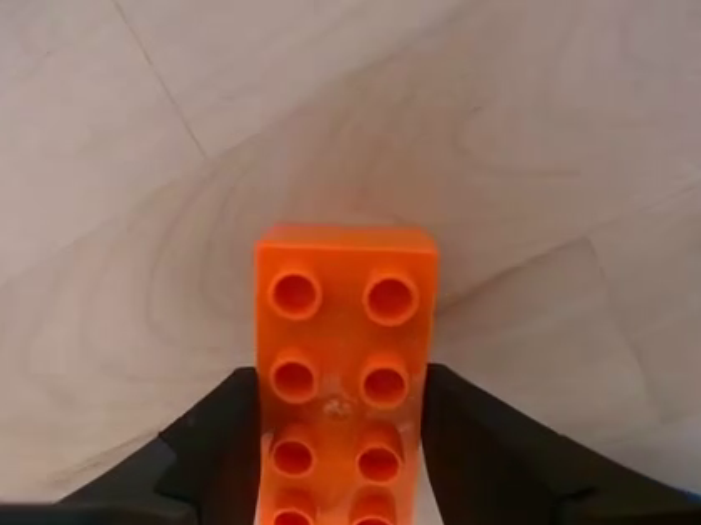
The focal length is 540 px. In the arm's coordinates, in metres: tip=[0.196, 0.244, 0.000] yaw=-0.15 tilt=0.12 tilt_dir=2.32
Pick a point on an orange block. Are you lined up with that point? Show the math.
Orange block: at (341, 400)
Spot straight below the gripper: (341, 399)
Gap right in the picture: about 0.000 m
Gap up in the picture: about 0.005 m
Picture right, in the arm's axes = (cos(yaw), sin(yaw)) = (cos(-0.15), sin(-0.15)) = (0.989, -0.149)
Picture up, in the arm's axes = (-sin(yaw), cos(yaw)) = (0.149, 0.989)
Move = gap right * picture right + gap up * picture up = 0.000 * (0.989, -0.149) + 0.005 * (0.149, 0.989) = (0.001, 0.005) m
Target = tip + move = (0.196, 0.244) + (0.001, 0.005) = (0.197, 0.249) m
Length of the move = sqrt(0.001^2 + 0.005^2) = 0.005 m
Lined up (within 0.02 m)? 0.005 < 0.02, so yes
